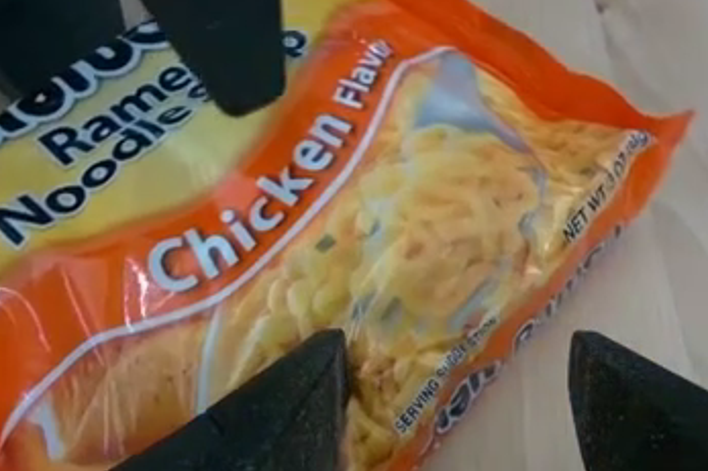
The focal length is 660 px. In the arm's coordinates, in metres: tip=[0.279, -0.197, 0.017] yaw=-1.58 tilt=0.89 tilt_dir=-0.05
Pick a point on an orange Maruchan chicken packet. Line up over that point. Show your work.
Orange Maruchan chicken packet: pixel (143, 235)
Spot straight below the gripper: (444, 381)
Offset right in the picture ≈ -0.056 m
Offset up in the picture ≈ 0.024 m
Picture right, in the arm's axes = (cos(yaw), sin(yaw)) = (cos(-1.58), sin(-1.58)) = (-0.009, -1.000)
Picture up, in the arm's axes = (-sin(yaw), cos(yaw)) = (1.000, -0.009)
Move = offset right × picture right + offset up × picture up = -0.056 × (-0.009, -1.000) + 0.024 × (1.000, -0.009) = (0.025, 0.056) m
New position = tip + move = (0.279, -0.197) + (0.025, 0.056) = (0.304, -0.141) m
Distance to move = √(0.025² + 0.056²) = 0.061 m
Lined up before the move (within 0.02 m)? 0.061 ≥ 0.02, so no
